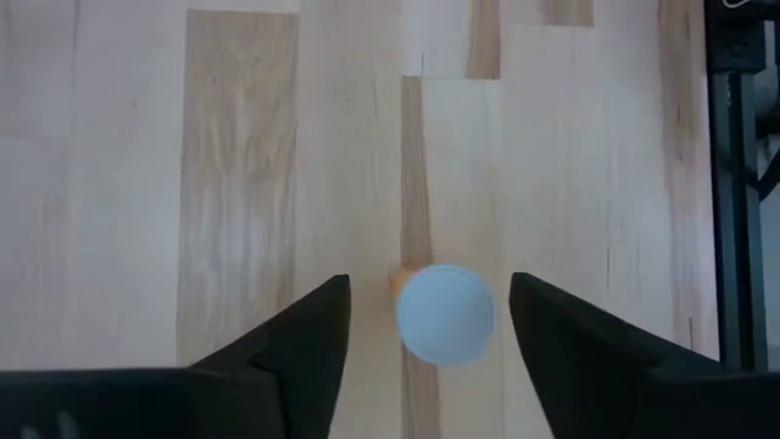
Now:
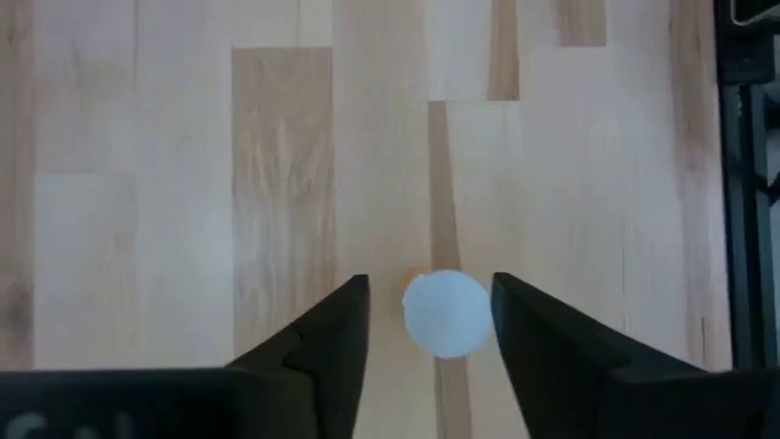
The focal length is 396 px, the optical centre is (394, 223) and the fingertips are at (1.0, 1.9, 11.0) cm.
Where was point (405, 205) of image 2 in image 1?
[373, 188]
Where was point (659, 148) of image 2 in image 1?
[647, 137]
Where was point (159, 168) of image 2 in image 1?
[98, 137]
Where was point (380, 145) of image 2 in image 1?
[348, 121]
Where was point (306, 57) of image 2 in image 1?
[269, 24]
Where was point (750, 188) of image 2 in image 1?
[739, 182]
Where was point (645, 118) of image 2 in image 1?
[632, 105]
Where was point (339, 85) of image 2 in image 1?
[305, 55]
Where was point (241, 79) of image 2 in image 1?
[197, 44]
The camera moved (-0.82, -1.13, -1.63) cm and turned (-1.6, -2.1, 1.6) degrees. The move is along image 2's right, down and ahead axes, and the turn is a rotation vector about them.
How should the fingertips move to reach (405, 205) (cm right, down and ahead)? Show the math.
In image 1: (373, 188)
Lens distortion: small
Without the rotation = (373, 188) rotated by (1.6, 2.1, -1.6) degrees = (386, 177)
Shift in y = 177 - 205 = -28 px
Pixels from centre = 177 - 223 = -46 px
Depth = (focal length · move down - pixels from centre · move ahead) / shift = (396 · (-1.13) - (-46) · (-1.63)) / (-28) = (-447.48 - 74.98) / (-28) = -522.46 / (-28) = 18.7 cm
Right of the camera = (x - centre x) · depth / focal length = (405 - 394) · 18.7 / 396 = 0.5 cm
Down from the camera = (y - centre y) · depth / focal length = (205 - 223) · 18.7 / 396 = -0.8 cm
From the fingertips = (right, down, depth) - fingertips = (0.5, -0.8, 18.7) - (1.0, 1.9, 11.0) = (-0.5, -2.7, 7.7) cm
Between the fingers? no
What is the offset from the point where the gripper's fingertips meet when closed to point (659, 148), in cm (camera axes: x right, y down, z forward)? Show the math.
In image 1: (647, 137)
Lens distortion: small
Without the rotation = (647, 137) rotated by (1.6, 2.1, -1.6) degrees = (667, 116)
Shift in y = 116 - 148 = -32 px
Pixels from centre = 116 - 223 = -107 px
Depth = (focal length · move down - pixels from centre · move ahead) / shift = (396 · (-1.13) - (-107) · (-1.63)) / (-32) = (-447.48 - 174.41) / (-32) = -621.89 / (-32) = 19.4 cm
Right of the camera ≈ 13.2 cm
Down from the camera ≈ -3.7 cm
From the fingertips = (right, down, depth) - fingertips = (13.2, -3.7, 19.4) - (1.0, 1.9, 11.0) = (12.2, -5.6, 8.4) cm
Between the fingers? no
